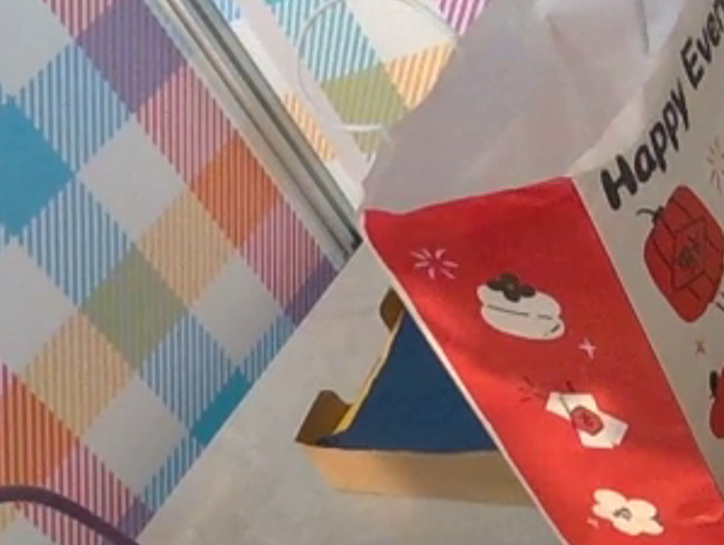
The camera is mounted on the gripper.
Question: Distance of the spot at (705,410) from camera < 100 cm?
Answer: Yep

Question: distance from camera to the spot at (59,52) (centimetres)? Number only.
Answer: 87.5

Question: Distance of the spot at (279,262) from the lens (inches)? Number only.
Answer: 41.1

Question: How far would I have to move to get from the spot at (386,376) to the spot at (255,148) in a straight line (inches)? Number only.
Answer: 14.7

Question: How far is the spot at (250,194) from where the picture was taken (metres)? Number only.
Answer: 1.022

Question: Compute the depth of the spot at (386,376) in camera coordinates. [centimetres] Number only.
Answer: 74.8

